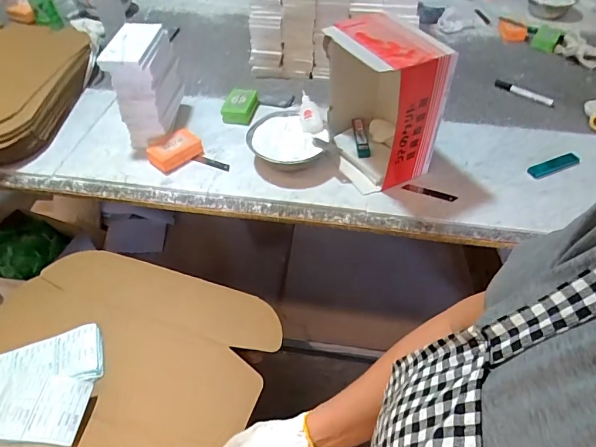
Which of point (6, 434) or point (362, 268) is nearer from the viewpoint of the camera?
point (6, 434)

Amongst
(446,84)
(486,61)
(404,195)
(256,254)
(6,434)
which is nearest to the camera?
(6,434)

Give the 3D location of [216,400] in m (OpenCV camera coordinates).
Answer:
(-0.118, 0.258, 0.629)

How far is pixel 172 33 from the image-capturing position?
1.298 m

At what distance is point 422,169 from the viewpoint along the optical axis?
811 mm

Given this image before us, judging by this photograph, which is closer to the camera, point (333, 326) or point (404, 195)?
point (404, 195)

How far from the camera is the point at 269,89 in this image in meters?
1.131

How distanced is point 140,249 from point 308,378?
0.752m

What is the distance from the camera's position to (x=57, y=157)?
0.891m

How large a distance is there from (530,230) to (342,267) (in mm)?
668

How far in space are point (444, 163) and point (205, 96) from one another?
1.919ft

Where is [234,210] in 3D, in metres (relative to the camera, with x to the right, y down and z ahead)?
(-0.118, -0.025, 0.800)

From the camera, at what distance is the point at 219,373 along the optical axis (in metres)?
0.661

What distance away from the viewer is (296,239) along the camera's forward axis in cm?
128.5

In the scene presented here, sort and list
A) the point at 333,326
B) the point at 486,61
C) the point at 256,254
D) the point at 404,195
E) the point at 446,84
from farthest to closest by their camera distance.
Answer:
the point at 256,254 > the point at 333,326 > the point at 486,61 > the point at 404,195 > the point at 446,84

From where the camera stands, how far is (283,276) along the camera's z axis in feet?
4.822

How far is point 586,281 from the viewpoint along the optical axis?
0.742 ft

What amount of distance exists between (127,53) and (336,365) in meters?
1.103

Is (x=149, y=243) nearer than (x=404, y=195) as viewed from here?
No

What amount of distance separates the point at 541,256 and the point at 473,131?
68.0 cm

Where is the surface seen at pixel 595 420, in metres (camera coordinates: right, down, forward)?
(0.132, 0.087, 0.184)

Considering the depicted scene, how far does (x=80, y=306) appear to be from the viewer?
28.49 inches

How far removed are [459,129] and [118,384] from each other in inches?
32.02
